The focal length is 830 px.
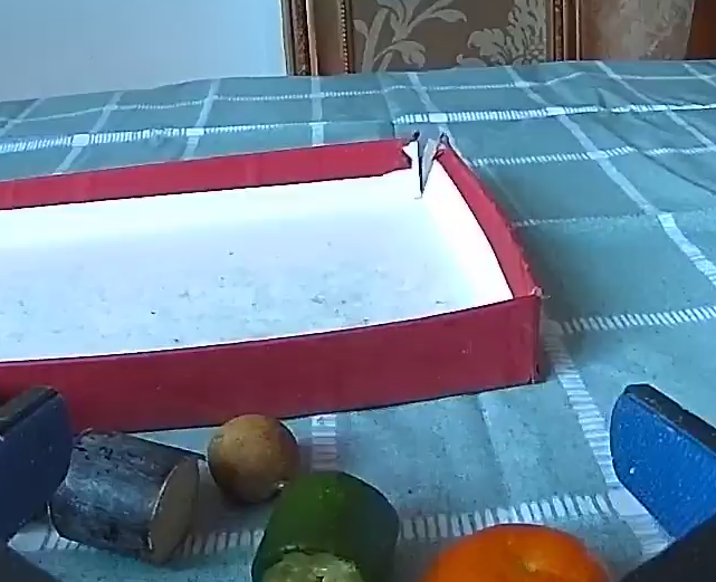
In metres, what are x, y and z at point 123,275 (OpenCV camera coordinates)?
(-0.112, -0.006, 0.391)

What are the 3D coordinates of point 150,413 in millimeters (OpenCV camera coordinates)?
(-69, 42, 274)

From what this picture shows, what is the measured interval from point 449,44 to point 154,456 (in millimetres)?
905

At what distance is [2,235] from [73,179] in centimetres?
5.0

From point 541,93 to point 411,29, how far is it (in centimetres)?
38.1

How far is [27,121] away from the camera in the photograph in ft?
2.264

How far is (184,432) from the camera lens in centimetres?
27.9

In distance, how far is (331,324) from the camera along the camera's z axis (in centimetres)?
34.3

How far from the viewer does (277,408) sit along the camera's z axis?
11.12 inches

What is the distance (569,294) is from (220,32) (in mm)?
743

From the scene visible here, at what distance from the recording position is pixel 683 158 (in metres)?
0.513

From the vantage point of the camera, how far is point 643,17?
117.1 centimetres

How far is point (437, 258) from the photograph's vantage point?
0.392 metres

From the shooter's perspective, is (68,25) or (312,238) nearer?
(312,238)

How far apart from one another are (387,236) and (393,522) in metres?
0.222

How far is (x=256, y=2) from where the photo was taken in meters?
0.971

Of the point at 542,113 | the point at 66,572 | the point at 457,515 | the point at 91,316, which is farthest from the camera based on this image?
the point at 542,113

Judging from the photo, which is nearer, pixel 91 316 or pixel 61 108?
pixel 91 316

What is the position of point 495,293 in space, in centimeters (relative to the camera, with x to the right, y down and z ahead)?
(5.6, 0.1, 33.7)

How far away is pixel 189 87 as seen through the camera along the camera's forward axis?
75.6 cm

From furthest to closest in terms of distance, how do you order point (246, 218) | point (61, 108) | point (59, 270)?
point (61, 108)
point (246, 218)
point (59, 270)

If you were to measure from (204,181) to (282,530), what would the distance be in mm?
274

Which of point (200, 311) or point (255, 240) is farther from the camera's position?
point (255, 240)
